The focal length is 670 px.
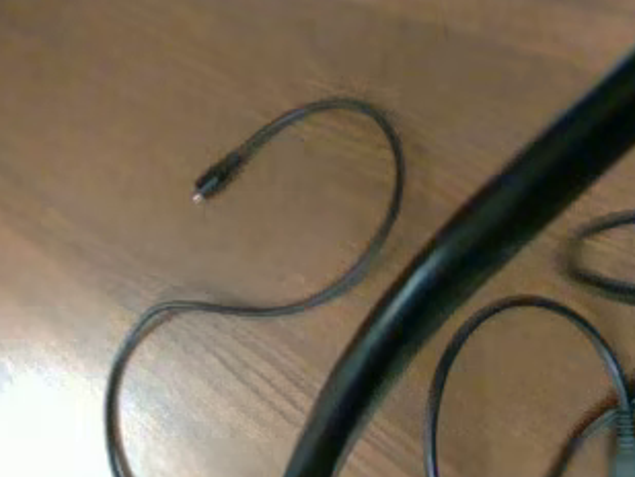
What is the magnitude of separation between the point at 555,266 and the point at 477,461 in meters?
0.117

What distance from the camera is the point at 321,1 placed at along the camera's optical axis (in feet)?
1.623

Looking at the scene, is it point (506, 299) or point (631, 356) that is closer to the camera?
point (631, 356)

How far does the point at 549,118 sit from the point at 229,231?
0.223 m

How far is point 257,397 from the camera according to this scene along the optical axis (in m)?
0.433

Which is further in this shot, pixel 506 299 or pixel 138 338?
pixel 138 338

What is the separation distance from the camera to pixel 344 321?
1.381 ft

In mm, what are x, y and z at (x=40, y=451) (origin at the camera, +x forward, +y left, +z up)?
(503, 216, -165)

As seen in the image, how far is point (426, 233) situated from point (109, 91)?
31.2 cm

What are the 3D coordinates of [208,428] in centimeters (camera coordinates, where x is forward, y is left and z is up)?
(44.3, 7.4, -12.9)

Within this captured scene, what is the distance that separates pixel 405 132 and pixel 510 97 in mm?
67

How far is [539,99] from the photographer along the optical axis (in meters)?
0.404

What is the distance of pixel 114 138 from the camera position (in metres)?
0.552

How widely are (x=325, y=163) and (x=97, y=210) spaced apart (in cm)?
20.4

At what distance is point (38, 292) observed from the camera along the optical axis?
0.546 meters

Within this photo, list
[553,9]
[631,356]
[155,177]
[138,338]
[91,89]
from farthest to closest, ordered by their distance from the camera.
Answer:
[91,89]
[155,177]
[138,338]
[553,9]
[631,356]

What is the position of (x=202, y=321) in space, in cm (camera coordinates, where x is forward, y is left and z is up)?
(46.8, 8.2, -5.9)

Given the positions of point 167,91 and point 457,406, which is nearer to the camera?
point 457,406

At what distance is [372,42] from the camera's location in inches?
18.34

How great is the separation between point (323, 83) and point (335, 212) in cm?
9.7

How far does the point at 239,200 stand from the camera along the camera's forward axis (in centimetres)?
48.0

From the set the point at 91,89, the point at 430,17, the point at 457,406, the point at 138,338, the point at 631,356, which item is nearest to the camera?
the point at 631,356

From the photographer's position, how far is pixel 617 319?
0.355 meters
